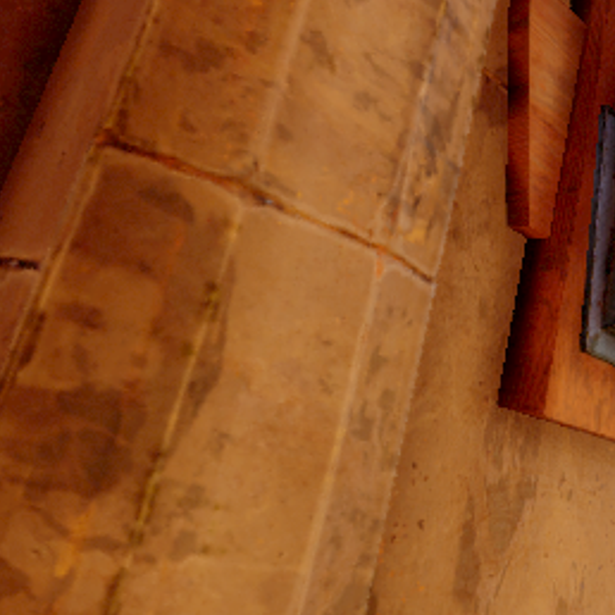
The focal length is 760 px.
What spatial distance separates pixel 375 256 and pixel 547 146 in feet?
1.29

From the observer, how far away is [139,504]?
54 centimetres

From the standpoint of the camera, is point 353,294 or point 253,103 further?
point 353,294

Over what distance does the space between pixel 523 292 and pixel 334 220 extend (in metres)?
0.41

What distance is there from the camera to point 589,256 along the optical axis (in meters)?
0.92

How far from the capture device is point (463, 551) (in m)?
0.91

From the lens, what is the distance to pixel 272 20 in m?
0.56

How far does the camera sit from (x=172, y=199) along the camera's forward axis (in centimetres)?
54

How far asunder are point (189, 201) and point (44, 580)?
243mm

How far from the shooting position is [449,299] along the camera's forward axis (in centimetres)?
87

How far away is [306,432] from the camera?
61cm

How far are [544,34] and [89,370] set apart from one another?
690 mm

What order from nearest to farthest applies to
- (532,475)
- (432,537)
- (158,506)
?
1. (158,506)
2. (432,537)
3. (532,475)

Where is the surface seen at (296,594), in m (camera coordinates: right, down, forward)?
(0.00, 0.20, 0.62)

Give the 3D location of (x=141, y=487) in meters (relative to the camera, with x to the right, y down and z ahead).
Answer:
(-0.10, 0.11, 0.54)

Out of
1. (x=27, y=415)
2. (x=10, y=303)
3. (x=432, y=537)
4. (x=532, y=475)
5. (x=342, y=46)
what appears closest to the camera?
(x=27, y=415)

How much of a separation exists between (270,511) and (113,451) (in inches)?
5.2

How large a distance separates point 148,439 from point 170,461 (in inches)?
0.8

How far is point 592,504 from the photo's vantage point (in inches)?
42.2

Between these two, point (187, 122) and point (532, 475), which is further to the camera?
point (532, 475)

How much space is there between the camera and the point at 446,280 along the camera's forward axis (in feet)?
2.83

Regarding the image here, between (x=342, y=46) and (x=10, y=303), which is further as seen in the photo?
(x=10, y=303)

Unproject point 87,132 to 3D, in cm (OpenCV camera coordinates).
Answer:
(-20, -16, 69)
